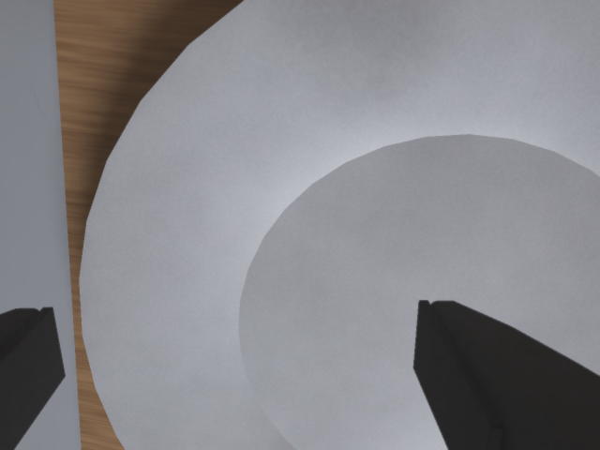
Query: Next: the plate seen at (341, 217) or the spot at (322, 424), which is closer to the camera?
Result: Closer: the plate seen at (341, 217)
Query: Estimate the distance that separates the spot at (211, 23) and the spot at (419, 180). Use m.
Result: 0.077 metres
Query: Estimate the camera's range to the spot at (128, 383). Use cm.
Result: The camera is 17.1 centimetres from the spot at (128, 383).
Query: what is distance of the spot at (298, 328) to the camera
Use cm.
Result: Close to 16.6 centimetres.
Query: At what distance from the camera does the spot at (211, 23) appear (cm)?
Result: It's about 14.2 centimetres away.
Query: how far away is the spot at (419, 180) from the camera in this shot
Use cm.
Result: That's 14.5 centimetres.
